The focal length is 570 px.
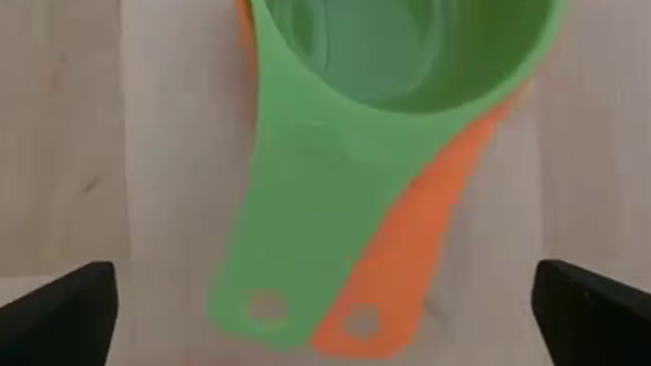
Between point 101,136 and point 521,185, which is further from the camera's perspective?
point 521,185

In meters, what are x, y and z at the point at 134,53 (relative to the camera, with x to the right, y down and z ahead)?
(-0.062, -0.042, 0.180)

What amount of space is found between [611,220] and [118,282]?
0.554 ft

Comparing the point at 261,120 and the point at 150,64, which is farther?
the point at 150,64

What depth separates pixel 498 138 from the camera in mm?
202

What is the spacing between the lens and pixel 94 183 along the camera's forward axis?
0.580ft

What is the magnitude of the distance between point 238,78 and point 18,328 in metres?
0.127

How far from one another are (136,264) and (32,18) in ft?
0.283

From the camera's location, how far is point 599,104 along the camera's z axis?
20.8cm

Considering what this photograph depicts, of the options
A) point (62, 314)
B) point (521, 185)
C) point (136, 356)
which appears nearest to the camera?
point (62, 314)

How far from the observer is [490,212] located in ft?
0.657

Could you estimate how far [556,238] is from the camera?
20.4cm

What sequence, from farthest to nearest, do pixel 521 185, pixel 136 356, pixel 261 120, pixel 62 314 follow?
pixel 521 185
pixel 136 356
pixel 261 120
pixel 62 314

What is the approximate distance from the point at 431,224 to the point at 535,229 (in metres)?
0.073

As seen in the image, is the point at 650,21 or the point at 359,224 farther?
the point at 650,21

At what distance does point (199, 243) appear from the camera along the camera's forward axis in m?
0.182

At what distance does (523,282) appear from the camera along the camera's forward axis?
0.201m

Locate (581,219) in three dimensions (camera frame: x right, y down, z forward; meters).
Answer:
(0.088, 0.013, 0.206)

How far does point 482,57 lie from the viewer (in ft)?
0.531

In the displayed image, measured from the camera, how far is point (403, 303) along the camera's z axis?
14.9 cm

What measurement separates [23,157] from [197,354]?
0.277 feet

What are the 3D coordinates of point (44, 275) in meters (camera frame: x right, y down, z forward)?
(-0.089, 0.030, 0.173)

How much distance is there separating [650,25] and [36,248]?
0.732ft
